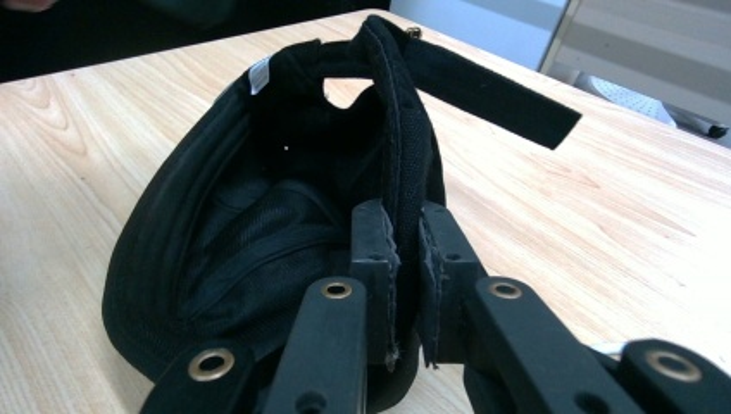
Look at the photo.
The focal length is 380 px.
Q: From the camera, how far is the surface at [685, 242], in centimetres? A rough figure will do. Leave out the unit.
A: 27
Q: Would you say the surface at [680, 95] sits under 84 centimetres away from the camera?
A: No.
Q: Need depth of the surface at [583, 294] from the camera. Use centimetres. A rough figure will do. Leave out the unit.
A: 22
